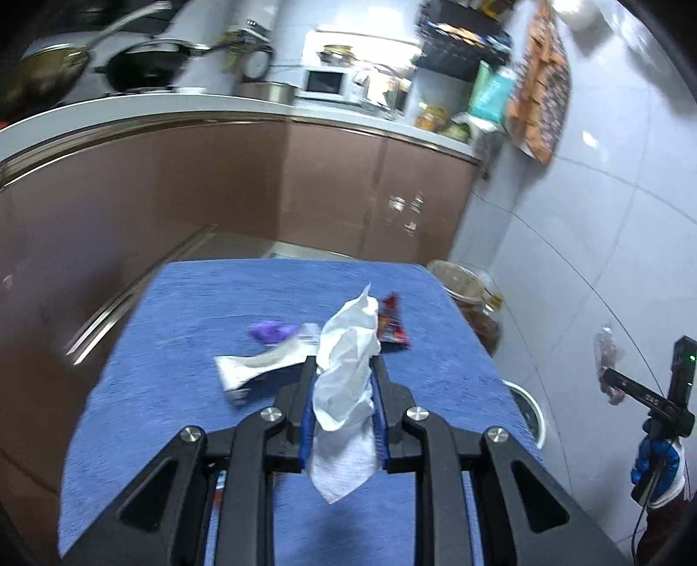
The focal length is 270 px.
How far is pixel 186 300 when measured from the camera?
38.8cm

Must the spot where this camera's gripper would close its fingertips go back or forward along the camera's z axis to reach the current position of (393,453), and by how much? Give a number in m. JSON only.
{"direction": "back", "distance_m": 0.067}

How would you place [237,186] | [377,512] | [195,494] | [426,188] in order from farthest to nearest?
[426,188]
[237,186]
[377,512]
[195,494]

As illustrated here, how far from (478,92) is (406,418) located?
3.948ft

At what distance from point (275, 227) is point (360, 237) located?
440 millimetres

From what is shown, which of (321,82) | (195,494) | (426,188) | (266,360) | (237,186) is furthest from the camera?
(321,82)

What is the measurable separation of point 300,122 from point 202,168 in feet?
2.170

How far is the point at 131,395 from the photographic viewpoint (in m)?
0.231

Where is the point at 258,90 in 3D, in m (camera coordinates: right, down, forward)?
(-0.429, -1.011, 0.995)

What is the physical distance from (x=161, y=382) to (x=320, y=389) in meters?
0.293

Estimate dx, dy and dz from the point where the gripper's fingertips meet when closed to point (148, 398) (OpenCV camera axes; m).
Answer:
(-0.237, 0.092, 0.108)

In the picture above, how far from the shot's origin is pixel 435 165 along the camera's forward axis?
1065 mm

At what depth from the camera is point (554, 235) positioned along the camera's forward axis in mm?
652

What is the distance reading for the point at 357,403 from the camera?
8.6 centimetres

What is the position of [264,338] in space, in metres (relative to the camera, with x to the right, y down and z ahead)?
(-0.098, 0.055, 0.309)

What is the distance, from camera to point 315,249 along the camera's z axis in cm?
140.6

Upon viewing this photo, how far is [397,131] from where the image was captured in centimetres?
100.6

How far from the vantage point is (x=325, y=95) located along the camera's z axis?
1.347 m

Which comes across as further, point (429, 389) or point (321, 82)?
point (321, 82)

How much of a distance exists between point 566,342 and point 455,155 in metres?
0.905

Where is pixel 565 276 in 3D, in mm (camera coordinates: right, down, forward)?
(644, -50, 585)

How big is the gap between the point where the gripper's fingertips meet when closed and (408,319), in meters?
0.344

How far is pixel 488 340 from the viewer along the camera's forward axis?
2.875ft

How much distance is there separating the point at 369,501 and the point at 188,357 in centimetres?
28.1

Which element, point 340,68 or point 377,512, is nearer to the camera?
point 377,512

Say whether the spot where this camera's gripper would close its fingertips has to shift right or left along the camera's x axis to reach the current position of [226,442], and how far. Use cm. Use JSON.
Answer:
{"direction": "left", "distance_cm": 3.5}

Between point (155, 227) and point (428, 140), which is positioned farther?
point (428, 140)
